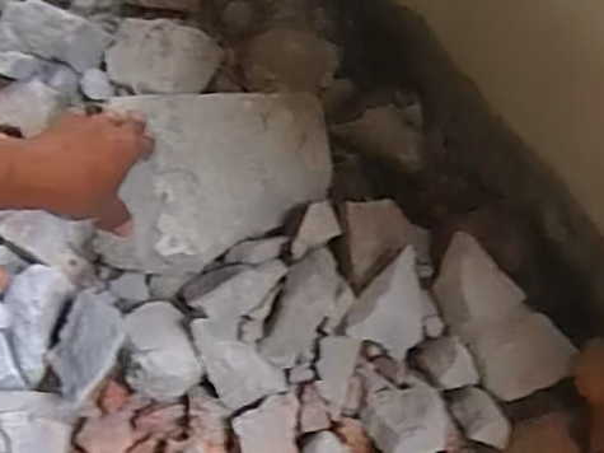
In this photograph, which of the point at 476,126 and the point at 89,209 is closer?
the point at 89,209

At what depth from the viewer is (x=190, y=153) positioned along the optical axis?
68.3 centimetres

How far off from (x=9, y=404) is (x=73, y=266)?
0.13 meters

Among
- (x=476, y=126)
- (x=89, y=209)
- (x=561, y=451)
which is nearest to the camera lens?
(x=89, y=209)

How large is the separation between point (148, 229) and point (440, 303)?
0.27 m

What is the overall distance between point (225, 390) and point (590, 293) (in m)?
0.35

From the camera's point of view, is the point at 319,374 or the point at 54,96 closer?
the point at 319,374

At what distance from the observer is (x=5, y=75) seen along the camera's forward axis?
75.2cm

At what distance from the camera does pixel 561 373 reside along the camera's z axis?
0.68 m

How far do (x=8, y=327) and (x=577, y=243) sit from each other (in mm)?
524

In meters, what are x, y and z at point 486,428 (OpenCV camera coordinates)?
(0.160, 0.175, 0.647)

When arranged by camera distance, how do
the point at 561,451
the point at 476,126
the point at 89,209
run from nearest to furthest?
the point at 89,209
the point at 561,451
the point at 476,126

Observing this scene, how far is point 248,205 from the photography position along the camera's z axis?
0.68m

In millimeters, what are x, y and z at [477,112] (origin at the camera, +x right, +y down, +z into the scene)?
(172, -112, 733)

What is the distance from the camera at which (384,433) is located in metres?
0.65

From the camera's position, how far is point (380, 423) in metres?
0.65

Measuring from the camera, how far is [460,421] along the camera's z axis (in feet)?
2.19

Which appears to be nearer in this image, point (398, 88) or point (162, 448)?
point (162, 448)

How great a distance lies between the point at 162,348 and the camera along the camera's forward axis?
2.164 feet

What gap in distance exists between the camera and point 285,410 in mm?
659

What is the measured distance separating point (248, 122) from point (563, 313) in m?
0.36

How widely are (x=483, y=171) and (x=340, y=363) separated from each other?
0.24 metres

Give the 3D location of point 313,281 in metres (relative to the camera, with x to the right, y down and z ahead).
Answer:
(0.010, 0.048, 0.657)
